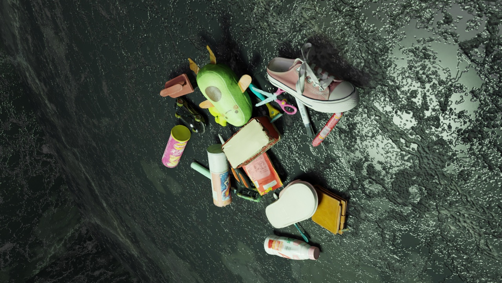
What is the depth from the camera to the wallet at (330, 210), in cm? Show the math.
Opposite edges: (314, 185), (347, 230)
Actual span across the line of sight ≈ 15.7 cm
Apparent span = √((347 - 314)² + (230 - 185)²) = 56 px
Focal length ≈ 360 px
Depth = focal length · actual span / apparent span = 360 · 15.7 / 56 = 100.9 cm
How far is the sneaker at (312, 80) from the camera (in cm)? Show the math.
Opposite edges: (268, 63), (358, 103)
Actual span across the line of sight ≈ 21.6 cm
Apparent span = √((358 - 268)² + (103 - 63)²) = 98 px
Depth = focal length · actual span / apparent span = 360 · 21.6 / 98 = 79.3 cm
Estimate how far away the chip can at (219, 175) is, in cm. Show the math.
Opposite edges: (216, 143), (224, 206)
Actual span across the line of sight ≈ 21.9 cm
Apparent span = √((224 - 216)² + (206 - 143)²) = 64 px
Depth = focal length · actual span / apparent span = 360 · 21.9 / 64 = 123.2 cm
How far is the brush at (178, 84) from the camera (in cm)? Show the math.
Opposite edges: (160, 95), (189, 80)
Actual span across the line of sight ≈ 10.8 cm
Apparent span = √((189 - 160)² + (95 - 80)²) = 33 px
Depth = focal length · actual span / apparent span = 360 · 10.8 / 33 = 117.8 cm
